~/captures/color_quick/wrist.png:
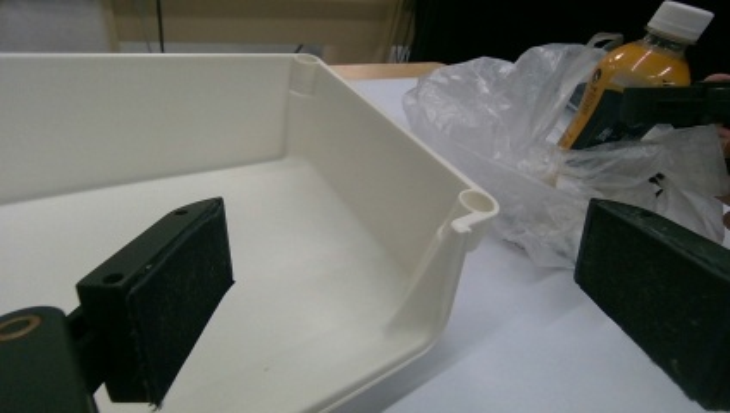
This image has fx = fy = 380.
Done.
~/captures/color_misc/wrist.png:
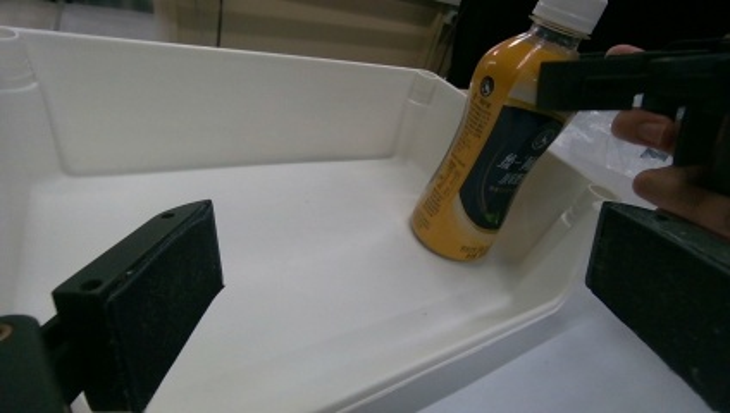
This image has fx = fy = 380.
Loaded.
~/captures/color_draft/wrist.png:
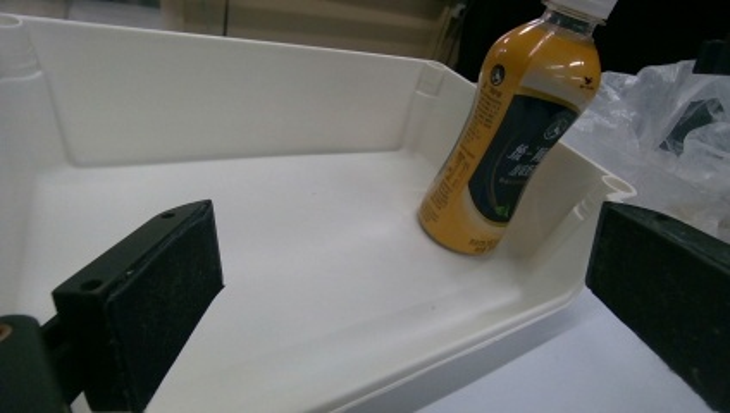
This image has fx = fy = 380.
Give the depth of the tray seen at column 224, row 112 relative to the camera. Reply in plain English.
That's 25.4 centimeters.
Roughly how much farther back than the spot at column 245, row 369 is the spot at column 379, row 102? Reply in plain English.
Around 14.8 centimeters, I think.
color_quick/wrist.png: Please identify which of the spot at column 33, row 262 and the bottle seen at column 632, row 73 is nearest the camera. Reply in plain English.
The spot at column 33, row 262 is in front.
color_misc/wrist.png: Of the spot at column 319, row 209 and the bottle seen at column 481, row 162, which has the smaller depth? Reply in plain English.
Looks like the bottle seen at column 481, row 162.
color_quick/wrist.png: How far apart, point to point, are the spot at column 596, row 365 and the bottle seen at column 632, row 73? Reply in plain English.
Approximately 19.2 centimeters.
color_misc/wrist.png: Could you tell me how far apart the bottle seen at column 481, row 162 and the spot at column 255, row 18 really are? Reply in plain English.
It's about 144.0 centimeters.
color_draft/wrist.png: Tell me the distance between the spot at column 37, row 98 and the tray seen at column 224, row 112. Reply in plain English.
I'd say 9.7 centimeters.
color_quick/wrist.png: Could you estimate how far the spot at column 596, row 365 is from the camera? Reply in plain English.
The camera is 21.1 centimeters from the spot at column 596, row 365.
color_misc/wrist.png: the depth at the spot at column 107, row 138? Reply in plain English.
Depth: 22.8 centimeters.
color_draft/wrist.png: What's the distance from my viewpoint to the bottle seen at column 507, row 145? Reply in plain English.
It's 20.8 centimeters away.
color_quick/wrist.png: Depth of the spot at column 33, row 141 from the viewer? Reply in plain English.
About 20.9 centimeters from the camera.
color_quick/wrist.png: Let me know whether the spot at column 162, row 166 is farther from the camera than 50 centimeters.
no
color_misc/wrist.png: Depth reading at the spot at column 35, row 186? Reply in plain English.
Looks like 20.9 centimeters.
